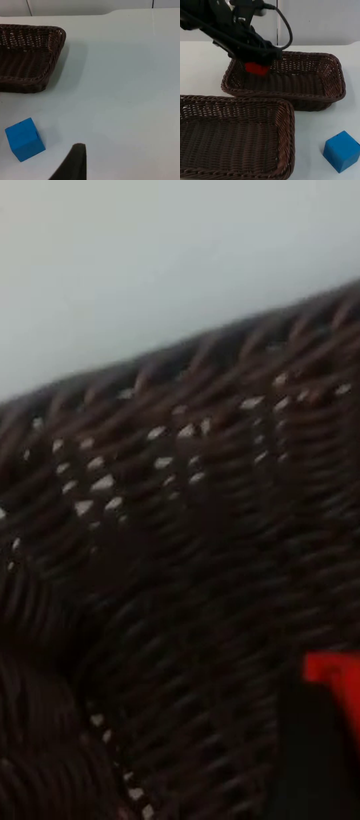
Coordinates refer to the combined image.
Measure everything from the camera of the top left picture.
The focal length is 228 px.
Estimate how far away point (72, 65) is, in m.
0.574
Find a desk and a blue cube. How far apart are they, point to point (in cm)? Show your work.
Desk: pixel (145, 75), depth ≈ 53.2 cm
Blue cube: pixel (24, 139), depth ≈ 39.1 cm
Difference in the image plane ≈ 26.6 cm
Depth difference = 53.2 − 39.1 = 14.1 cm
Distance = √(difference in the image plane² + depth difference²) = √(26.6² + 14.1²) = 30.1 cm
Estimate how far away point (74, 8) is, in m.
0.731
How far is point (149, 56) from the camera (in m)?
0.570
